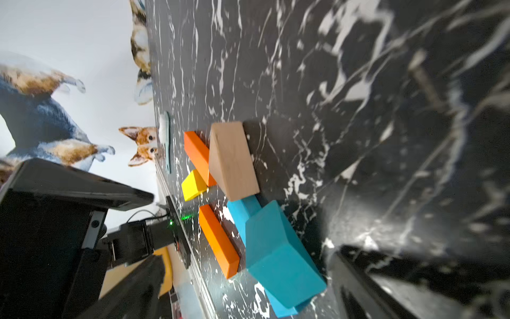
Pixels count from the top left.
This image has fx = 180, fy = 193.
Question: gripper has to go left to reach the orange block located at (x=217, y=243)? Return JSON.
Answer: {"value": true}

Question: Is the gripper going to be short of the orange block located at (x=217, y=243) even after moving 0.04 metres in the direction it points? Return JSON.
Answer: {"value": true}

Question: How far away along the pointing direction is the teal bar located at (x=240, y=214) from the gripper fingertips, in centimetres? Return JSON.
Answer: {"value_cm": 5.1}

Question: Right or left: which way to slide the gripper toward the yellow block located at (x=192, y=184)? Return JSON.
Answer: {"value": "left"}

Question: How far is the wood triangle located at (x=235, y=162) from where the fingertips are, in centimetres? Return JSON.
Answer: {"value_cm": 6.7}

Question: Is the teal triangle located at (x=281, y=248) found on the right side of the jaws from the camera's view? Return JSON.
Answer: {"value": true}

